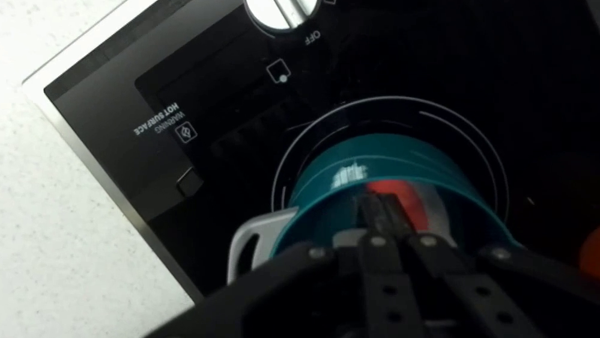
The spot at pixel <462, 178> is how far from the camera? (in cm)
Around 22.1 cm
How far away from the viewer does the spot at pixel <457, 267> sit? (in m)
Around 0.112 m
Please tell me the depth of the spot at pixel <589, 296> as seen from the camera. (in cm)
Around 10.2 cm
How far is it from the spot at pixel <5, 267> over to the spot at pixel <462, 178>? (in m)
Around 0.321 m
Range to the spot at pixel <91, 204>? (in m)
Around 0.295 m
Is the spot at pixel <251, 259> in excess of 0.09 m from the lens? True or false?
True
